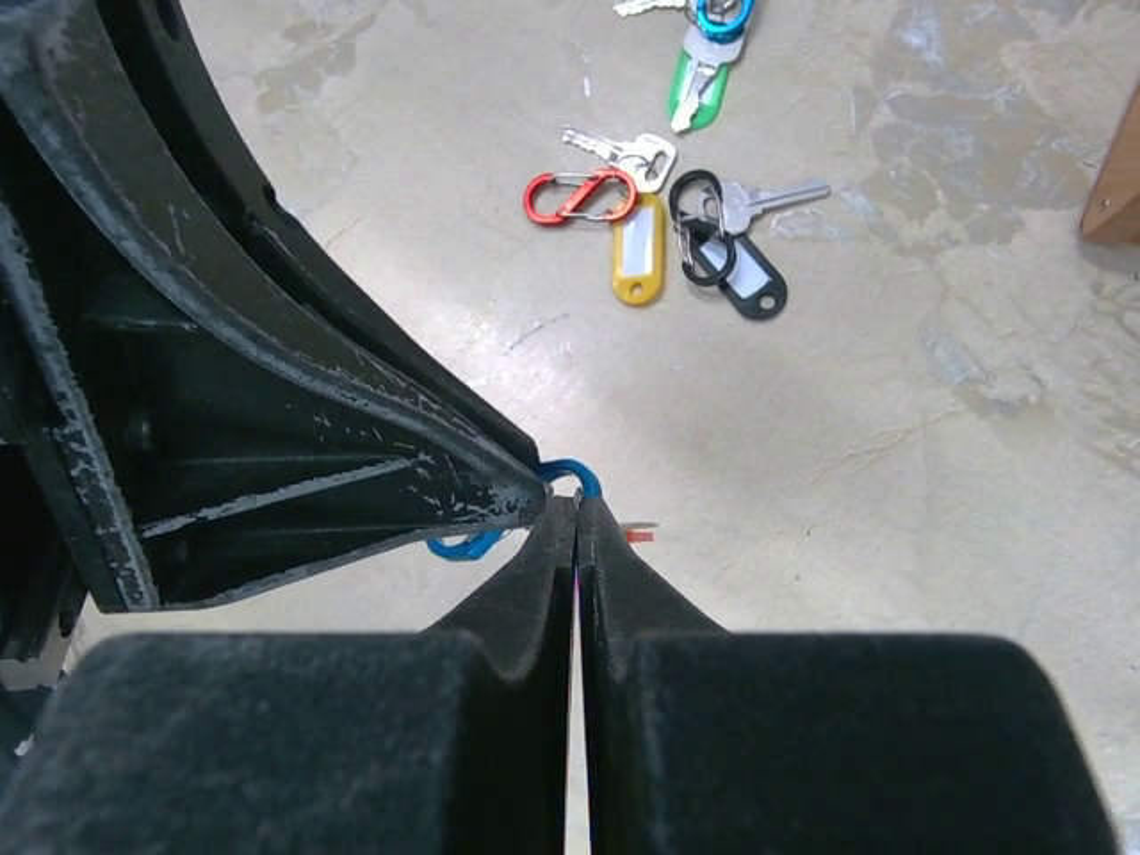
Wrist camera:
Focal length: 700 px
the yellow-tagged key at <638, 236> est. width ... 21 millimetres.
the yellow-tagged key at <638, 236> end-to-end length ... 45 millimetres.
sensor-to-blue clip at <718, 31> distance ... 290 millimetres.
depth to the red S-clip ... 300 millimetres.
